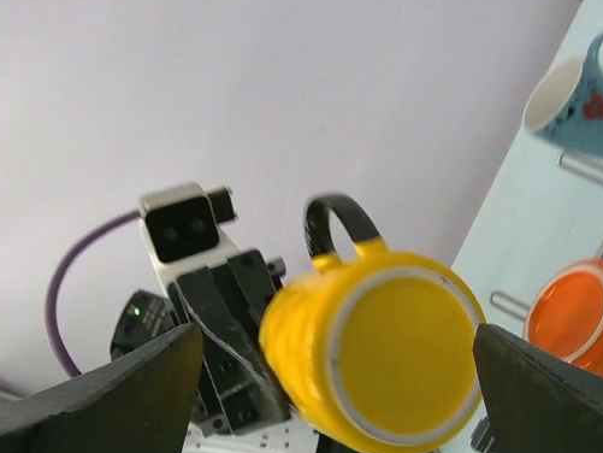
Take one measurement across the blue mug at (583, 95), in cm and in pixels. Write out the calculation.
Real span ≈ 11.8 cm
Endpoints: (568, 148), (601, 34)
Span in the image = √((601 - 568)² + (148 - 34)²) = 119 px
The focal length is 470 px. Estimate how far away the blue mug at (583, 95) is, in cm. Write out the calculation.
Distance from the camera = focal length · real span / span in the image = 470 · 11.8 / 119 = 46.6 cm
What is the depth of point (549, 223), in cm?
57.0
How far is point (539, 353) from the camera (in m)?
0.11
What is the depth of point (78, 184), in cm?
73.5
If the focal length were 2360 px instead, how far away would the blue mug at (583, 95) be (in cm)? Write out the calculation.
Distance from the camera = focal length · real span / span in the image = 2360 · 11.8 / 119 = 234.0 cm
